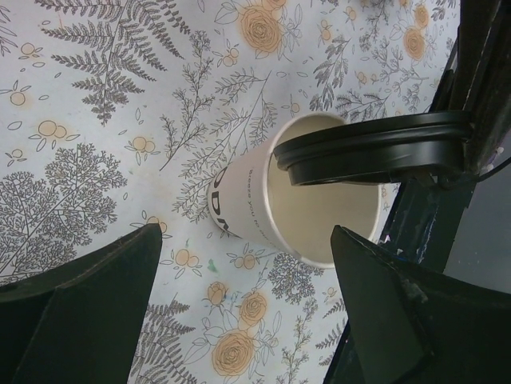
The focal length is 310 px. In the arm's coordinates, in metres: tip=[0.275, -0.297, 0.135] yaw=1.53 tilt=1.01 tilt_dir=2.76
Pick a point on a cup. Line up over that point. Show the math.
Cup: pixel (254, 202)
Going straight down, the gripper lands at: (180, 223)
Gap right in the picture ≈ 0.010 m
Gap up in the picture ≈ 0.015 m
Picture right, in the arm's axes = (cos(yaw), sin(yaw)) = (cos(1.53), sin(1.53)) = (0.041, 0.999)
Picture up, in the arm's axes = (-sin(yaw), cos(yaw)) = (-0.999, 0.041)
Move = gap right × picture right + gap up × picture up = 0.010 × (0.041, 0.999) + 0.015 × (-0.999, 0.041) = (-0.015, 0.011) m
Goal = tip + move = (0.275, -0.297) + (-0.015, 0.011) = (0.260, -0.286) m
Distance to move = √((-0.015)² + 0.011²) = 0.019 m
Lined up to begin with (within 0.02 m)? 0.019 < 0.02, so yes
